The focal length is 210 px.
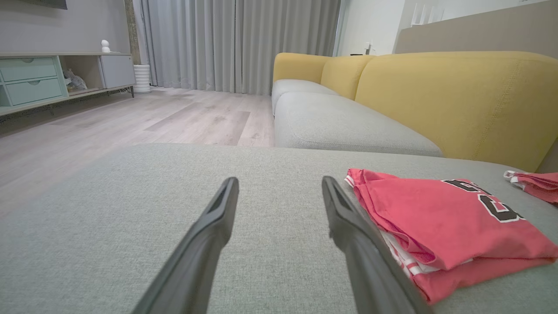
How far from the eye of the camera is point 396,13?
165.5cm

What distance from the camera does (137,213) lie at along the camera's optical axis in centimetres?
25.2

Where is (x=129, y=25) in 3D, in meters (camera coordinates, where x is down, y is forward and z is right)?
(-1.752, 2.563, -1.860)

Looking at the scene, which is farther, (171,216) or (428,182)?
(428,182)

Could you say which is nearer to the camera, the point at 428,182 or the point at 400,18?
the point at 428,182

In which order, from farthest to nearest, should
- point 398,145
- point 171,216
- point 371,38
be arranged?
point 371,38
point 398,145
point 171,216

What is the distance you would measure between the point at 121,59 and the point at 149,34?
1281mm

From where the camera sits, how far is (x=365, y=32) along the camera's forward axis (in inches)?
86.90

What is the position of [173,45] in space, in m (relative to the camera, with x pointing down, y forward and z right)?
(-1.861, 3.216, -1.619)

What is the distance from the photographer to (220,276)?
0.192m

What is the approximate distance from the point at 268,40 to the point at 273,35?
0.346ft

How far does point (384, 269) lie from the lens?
6.0 centimetres

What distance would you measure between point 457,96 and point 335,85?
1435 millimetres

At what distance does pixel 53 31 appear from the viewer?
5.698ft

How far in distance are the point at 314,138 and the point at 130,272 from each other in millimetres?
594

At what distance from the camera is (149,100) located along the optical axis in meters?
2.476

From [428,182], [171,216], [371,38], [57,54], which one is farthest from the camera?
[371,38]

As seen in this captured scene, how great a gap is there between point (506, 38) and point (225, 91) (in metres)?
3.352

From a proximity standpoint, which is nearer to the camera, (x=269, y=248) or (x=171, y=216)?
(x=269, y=248)

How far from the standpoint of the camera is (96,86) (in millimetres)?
2034

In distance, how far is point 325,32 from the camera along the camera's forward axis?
3224 mm

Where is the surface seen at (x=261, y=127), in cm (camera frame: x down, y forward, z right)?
(-34.8, 190.2, -15.2)

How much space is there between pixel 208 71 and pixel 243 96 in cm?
76.9
